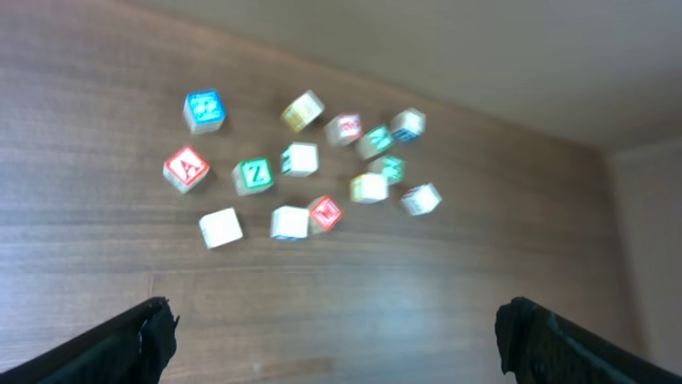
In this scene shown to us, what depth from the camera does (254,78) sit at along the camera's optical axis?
40.5cm

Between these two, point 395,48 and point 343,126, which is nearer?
point 343,126

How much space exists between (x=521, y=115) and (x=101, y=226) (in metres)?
0.659

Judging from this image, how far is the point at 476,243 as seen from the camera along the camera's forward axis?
1.734ft

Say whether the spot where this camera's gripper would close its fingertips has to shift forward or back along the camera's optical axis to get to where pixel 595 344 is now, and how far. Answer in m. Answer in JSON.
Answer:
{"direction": "back", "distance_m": 0.029}

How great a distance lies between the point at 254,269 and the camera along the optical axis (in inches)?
14.16

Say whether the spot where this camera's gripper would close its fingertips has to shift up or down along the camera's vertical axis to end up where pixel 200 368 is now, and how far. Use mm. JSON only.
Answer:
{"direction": "down", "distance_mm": 128}

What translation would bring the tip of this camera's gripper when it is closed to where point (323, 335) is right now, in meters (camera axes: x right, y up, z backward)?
(-0.019, -0.123, -0.285)

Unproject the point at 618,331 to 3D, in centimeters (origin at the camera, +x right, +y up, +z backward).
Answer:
(54.1, -27.0, -66.8)

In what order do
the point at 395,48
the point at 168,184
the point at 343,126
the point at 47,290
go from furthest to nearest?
the point at 395,48 > the point at 343,126 > the point at 168,184 > the point at 47,290

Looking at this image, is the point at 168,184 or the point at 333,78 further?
the point at 333,78

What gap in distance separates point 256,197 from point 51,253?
18.0 cm

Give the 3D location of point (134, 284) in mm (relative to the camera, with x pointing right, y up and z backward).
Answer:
(-184, -81, -306)

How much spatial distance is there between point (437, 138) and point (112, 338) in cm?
51.8

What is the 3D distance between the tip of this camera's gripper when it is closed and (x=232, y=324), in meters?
0.282

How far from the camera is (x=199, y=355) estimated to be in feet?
1.046

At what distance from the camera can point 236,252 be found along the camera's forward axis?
13.95 inches

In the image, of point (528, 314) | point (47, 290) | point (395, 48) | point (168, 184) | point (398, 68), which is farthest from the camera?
point (398, 68)

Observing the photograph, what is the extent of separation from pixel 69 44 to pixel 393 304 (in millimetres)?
439

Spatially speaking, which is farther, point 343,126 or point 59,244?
point 343,126

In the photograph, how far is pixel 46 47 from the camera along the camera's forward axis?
0.311 metres

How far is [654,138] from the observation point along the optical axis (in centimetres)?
73.4

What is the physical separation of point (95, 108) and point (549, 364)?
0.387 m

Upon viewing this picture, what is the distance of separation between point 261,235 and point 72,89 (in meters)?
0.221

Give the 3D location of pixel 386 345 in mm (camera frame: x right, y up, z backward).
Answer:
(54, -183, -416)

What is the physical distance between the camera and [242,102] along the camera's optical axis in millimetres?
392

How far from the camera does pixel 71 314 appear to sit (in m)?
0.280
